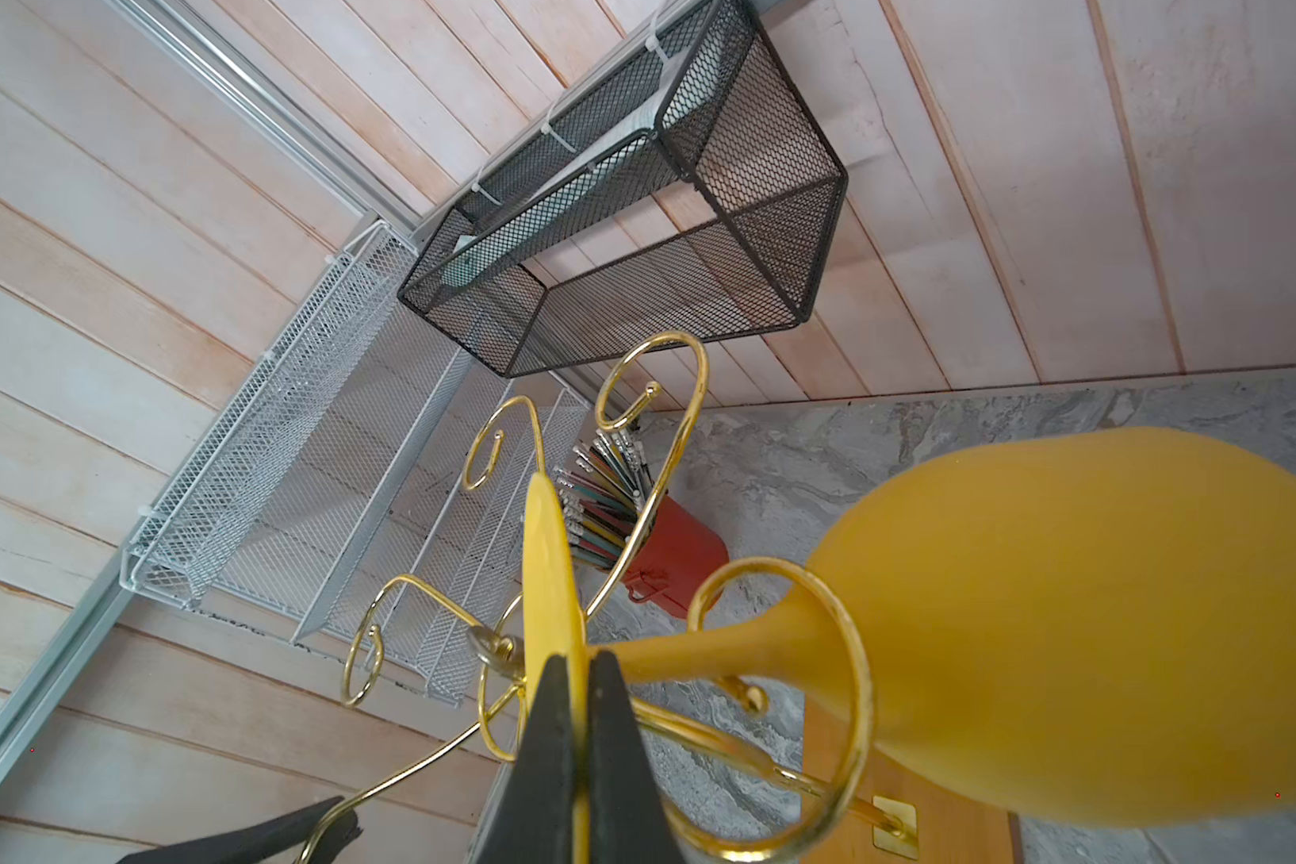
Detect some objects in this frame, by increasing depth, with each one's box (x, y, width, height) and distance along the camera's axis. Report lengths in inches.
red cup: [622, 496, 107, 124]; 19.4 in
white wire basket: [121, 224, 468, 479]; 22.7 in

